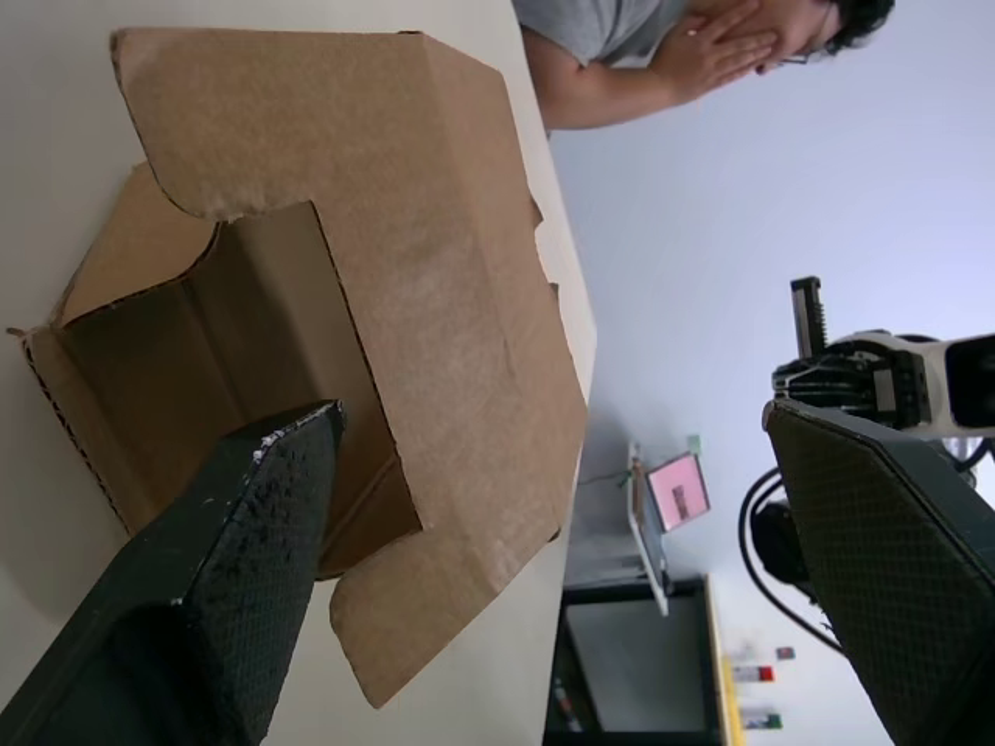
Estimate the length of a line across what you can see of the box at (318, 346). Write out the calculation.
Physical size ≈ 12.4 cm
Edges: (76, 273), (584, 426)
Apparent size = √((584 - 76)² + (426 - 273)²) = 531 px
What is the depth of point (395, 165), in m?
0.10
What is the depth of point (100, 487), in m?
0.11
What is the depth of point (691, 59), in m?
0.83
